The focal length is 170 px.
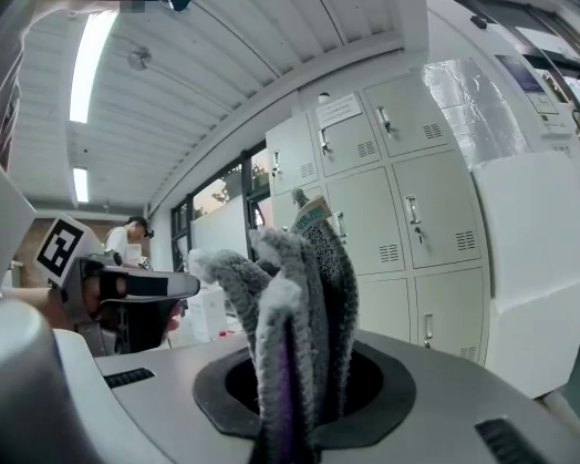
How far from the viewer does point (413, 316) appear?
48.0cm

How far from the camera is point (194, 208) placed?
3137mm

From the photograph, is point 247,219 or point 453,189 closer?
point 453,189

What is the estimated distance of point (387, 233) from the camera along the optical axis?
0.57 metres

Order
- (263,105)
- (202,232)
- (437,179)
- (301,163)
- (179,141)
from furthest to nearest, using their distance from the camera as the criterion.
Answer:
(202,232), (179,141), (263,105), (301,163), (437,179)

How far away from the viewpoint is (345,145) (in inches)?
27.33

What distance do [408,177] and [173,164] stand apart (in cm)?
345.4

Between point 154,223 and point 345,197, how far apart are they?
4.72 m

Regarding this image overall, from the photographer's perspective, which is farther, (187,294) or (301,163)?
(301,163)

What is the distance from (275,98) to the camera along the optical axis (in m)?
1.54

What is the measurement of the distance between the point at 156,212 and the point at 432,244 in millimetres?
4987

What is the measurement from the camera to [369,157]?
632 mm

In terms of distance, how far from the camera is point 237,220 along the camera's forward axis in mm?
2223

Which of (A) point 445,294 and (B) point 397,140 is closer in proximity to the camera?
(A) point 445,294

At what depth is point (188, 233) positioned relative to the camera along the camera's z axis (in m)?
2.99

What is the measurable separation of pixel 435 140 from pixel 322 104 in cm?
59.1

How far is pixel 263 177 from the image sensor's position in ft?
6.77

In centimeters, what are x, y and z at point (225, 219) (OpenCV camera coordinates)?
(-94.8, -18.4, 239.8)

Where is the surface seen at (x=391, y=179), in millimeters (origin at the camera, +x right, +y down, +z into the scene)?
(391, -210, 576)

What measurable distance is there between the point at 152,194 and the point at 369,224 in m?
4.58

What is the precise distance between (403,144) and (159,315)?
848mm

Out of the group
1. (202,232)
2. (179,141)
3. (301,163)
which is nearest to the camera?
(301,163)

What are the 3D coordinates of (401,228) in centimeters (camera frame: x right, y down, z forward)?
(41.0, -1.7, 54.3)
